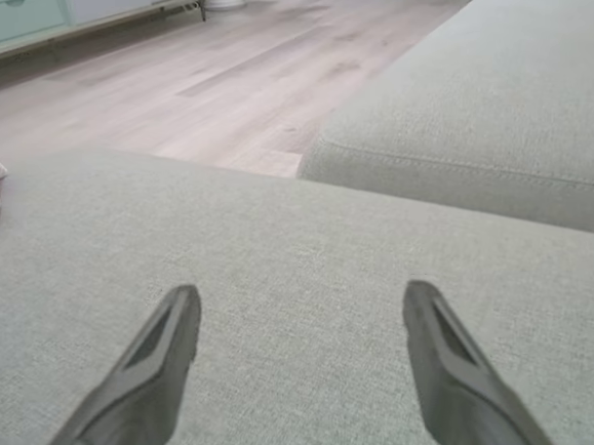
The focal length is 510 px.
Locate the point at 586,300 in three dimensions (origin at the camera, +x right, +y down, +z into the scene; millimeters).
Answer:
(146, 40, 253)

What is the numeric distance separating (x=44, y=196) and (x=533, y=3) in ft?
3.27

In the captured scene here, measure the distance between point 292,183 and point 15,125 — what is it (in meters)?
1.63

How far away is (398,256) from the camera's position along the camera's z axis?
0.979 feet

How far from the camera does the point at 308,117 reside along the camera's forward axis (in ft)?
5.27

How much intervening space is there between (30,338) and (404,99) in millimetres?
479

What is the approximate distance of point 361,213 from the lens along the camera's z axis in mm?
359

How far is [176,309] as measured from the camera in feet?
0.32

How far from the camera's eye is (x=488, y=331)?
23.5 cm

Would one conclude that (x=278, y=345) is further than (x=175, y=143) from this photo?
No

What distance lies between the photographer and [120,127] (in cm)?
163.4

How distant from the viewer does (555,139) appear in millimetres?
497

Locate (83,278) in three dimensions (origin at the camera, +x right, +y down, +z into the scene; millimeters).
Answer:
(-127, 34, 298)

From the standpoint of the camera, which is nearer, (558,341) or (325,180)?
(558,341)

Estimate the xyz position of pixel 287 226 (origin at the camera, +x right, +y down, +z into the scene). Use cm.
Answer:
(-0.6, 0.3, 34.0)

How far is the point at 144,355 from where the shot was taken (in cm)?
8.9

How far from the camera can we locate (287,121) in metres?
1.59

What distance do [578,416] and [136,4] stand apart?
2.88 metres

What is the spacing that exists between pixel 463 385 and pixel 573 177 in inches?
17.90

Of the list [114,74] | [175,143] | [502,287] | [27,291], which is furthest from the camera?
[114,74]

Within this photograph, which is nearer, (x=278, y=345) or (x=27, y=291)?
(x=278, y=345)

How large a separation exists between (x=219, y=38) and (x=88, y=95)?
95.1cm

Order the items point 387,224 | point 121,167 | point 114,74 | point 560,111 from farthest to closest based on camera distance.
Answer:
1. point 114,74
2. point 560,111
3. point 121,167
4. point 387,224
